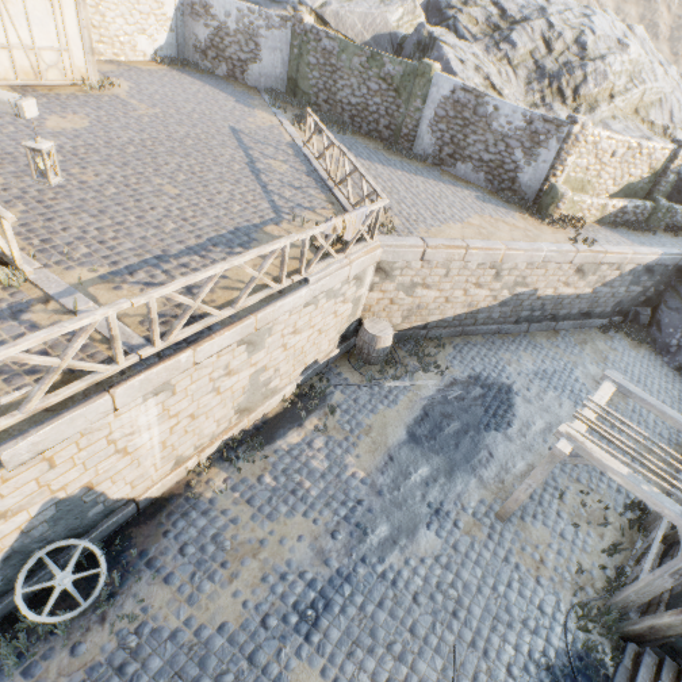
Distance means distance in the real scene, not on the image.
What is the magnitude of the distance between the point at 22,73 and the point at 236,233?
10411 mm

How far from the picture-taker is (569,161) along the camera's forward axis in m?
15.8

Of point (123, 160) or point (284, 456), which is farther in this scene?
point (123, 160)

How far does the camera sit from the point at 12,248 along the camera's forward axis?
761cm

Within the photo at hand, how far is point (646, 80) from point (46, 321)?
95.9 ft

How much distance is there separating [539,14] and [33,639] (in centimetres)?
3171

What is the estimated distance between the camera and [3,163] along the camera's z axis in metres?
10.9

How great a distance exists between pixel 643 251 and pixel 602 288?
1830mm

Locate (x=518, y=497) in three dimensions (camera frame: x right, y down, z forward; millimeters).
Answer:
(3872, 3413, 8904)

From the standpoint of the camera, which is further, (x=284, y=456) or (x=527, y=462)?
(x=527, y=462)

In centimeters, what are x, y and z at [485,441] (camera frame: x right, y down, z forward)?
(395, 278, 1137)

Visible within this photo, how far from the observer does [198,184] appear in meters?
12.2

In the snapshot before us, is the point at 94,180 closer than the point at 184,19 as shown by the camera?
Yes

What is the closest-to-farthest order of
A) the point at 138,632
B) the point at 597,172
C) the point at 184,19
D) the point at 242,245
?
the point at 138,632 < the point at 242,245 < the point at 597,172 < the point at 184,19

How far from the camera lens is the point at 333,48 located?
753 inches

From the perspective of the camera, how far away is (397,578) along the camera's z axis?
319 inches

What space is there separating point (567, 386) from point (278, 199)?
10.9 metres

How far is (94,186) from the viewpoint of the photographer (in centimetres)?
1096

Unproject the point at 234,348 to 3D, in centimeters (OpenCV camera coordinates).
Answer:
(-200, 19, 844)

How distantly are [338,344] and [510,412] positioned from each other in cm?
551

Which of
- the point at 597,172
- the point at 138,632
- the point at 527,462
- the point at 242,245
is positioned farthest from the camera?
the point at 597,172

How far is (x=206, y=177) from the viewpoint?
12688mm

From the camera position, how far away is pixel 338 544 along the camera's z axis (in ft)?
27.7
